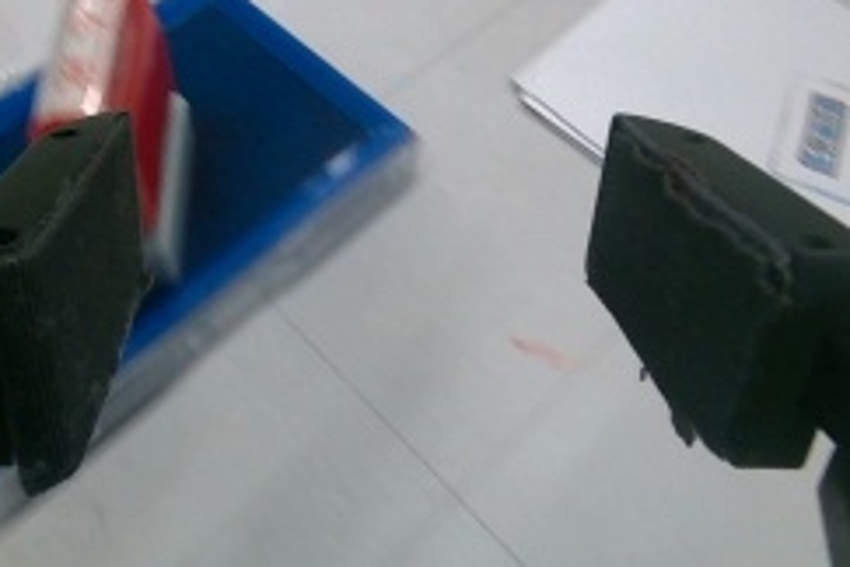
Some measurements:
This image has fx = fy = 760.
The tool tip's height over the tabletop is 8.3 centimeters.
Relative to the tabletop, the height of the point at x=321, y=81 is 1.5 centimeters.
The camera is 17.4 centimeters above the tabletop.
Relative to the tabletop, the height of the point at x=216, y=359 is 0.0 centimeters.
